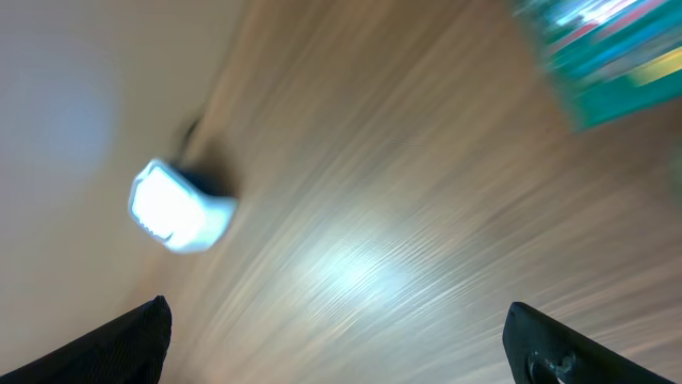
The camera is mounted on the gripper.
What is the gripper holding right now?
The gripper isn't holding anything that can be seen.
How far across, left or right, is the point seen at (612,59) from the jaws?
right by 0.167 metres
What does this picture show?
A blurry, tilted view of a brown wood-grain surface with a white rounded device beside a pale area on the left, a green object with colourful contents or markings at the top right, and two black gripper fingers at the bottom.
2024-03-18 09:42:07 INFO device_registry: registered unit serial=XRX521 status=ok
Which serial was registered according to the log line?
The registered serial was XRX521.
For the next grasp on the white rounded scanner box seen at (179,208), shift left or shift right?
left
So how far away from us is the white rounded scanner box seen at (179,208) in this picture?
about 0.484 metres
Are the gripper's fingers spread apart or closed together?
The fingers are spread apart.
